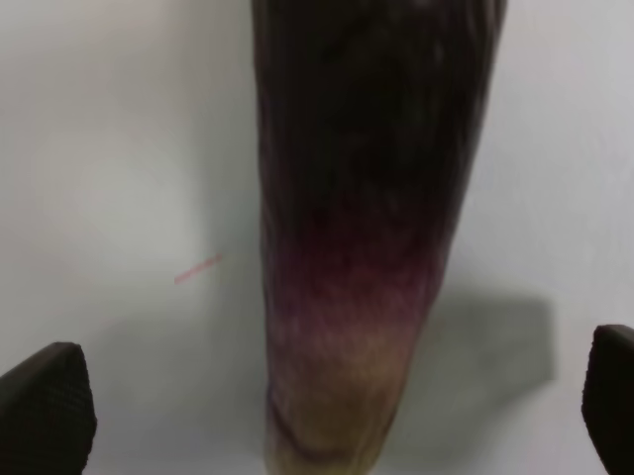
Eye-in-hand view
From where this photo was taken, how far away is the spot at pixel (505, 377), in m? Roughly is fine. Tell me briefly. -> The depth of the spot at pixel (505, 377) is 0.13 m.
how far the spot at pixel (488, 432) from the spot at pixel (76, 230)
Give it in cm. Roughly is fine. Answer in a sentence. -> The actual distance between the spot at pixel (488, 432) and the spot at pixel (76, 230) is close to 10 cm.
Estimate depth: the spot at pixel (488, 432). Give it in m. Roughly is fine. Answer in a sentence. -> The camera is separated from the spot at pixel (488, 432) by 0.13 m.
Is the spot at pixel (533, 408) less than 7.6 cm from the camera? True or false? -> false
